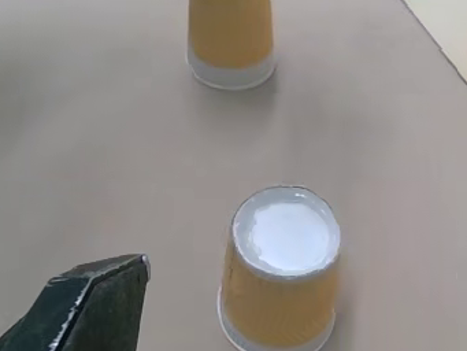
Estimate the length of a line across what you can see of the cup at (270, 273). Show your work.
Real size ≈ 5.5 cm
Opposite edges: (225, 269), (336, 280)
Apparent size = √((336 − 225)² + (280 − 269)²) = 112 px
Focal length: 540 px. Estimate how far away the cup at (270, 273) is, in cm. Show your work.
Depth = focal length × real size ÷ apparent size = 540 × 5.5 ÷ 112 = 26.5 cm
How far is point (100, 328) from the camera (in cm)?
7.5
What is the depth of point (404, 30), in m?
0.48
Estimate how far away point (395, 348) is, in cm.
31.6
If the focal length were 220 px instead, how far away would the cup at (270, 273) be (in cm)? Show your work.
Depth = focal length × real size ÷ apparent size = 220 × 5.5 ÷ 112 = 10.8 cm
